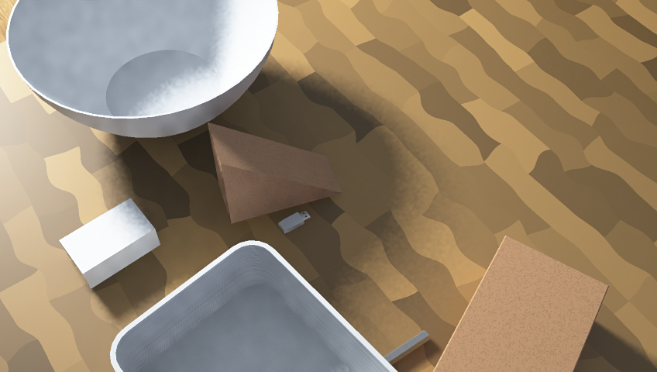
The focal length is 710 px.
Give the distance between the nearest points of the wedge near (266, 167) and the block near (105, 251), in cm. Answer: 6
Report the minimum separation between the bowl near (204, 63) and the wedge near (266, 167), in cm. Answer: 1
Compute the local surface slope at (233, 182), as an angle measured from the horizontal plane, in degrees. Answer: 90
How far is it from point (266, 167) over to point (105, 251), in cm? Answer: 14
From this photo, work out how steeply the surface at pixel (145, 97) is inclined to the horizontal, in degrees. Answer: 0
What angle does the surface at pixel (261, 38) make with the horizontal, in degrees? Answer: 60
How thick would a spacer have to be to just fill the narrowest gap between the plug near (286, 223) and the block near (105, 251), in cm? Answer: 10
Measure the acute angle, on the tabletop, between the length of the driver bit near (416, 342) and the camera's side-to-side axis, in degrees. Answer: 34
